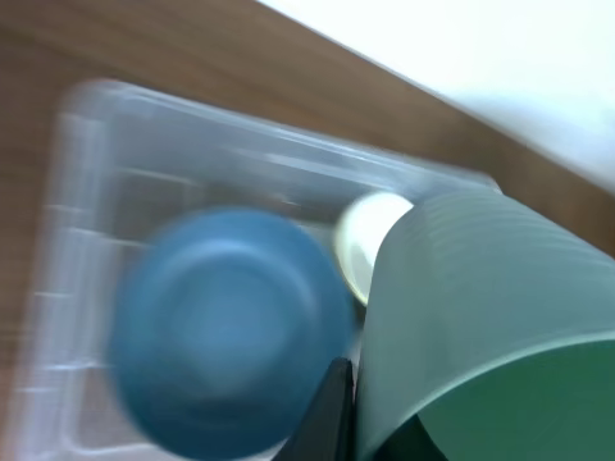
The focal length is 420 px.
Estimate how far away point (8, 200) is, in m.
0.34
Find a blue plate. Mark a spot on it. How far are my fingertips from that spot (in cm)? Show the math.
Where the fingertips would meet: pixel (360, 378), depth: about 9.5 cm
Blue plate: pixel (232, 325), depth: about 38.2 cm
Forward = object depth - fingertip depth = 38.2 - 9.5 = 28.7 cm
Right of the fingertips: about -12.0 cm
Down from the fingertips: about 5.3 cm
Total distance = sqrt(forward^2 + right^2 + down^2) = sqrt(28.7^2 + (-12.0)^2 + 5.3^2) = 31.6 cm
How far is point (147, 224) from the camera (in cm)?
38.3
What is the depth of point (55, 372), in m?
0.24
